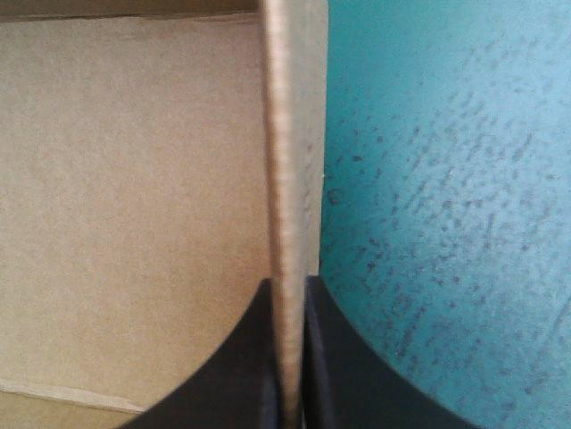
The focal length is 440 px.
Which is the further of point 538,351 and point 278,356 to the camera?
point 538,351

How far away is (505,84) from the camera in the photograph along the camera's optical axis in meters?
0.21

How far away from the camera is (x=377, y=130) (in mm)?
228

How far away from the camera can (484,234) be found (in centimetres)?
20.7

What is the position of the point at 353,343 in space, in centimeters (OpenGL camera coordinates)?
(1.3, -2.9, -8.5)

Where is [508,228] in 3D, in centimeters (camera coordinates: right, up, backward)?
(10.3, -1.6, -20.5)

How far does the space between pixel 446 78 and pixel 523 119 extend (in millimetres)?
41

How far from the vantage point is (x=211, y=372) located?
2.96 inches

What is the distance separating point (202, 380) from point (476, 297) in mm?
166

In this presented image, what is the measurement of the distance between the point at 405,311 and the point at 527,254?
60 mm

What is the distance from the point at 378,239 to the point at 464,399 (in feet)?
0.26

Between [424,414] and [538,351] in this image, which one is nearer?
[424,414]

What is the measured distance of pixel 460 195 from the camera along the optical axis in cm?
21.3

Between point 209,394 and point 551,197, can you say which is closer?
point 209,394

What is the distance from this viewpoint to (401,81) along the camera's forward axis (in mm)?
229

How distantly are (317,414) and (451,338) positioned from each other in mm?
162

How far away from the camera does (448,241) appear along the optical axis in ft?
0.69

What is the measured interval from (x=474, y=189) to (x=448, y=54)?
0.07 m

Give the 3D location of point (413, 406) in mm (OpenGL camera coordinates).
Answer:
(19, -31, -65)

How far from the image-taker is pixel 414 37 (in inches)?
9.09

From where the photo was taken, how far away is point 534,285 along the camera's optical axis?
0.20 m
